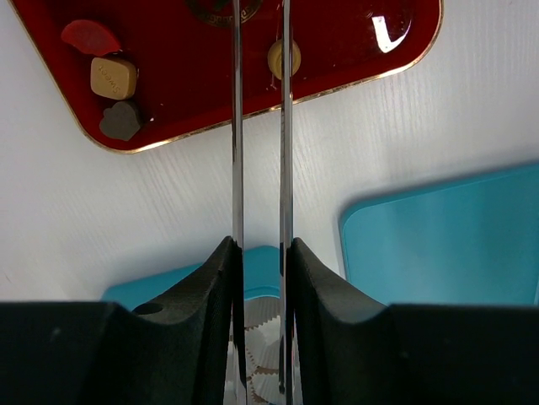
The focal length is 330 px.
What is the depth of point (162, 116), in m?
0.23
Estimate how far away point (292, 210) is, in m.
0.27
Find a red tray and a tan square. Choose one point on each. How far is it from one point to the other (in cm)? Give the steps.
Red tray: at (352, 41), depth ≈ 21.5 cm
Tan square: at (113, 76), depth ≈ 21.0 cm
Difference across the image ≈ 15.6 cm
Depth difference = 21.5 − 21.0 = 0.5 cm
Total distance = √(difference across the image² + depth difference²) = √(15.6² + 0.5²) = 15.6 cm
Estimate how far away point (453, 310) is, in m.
0.03
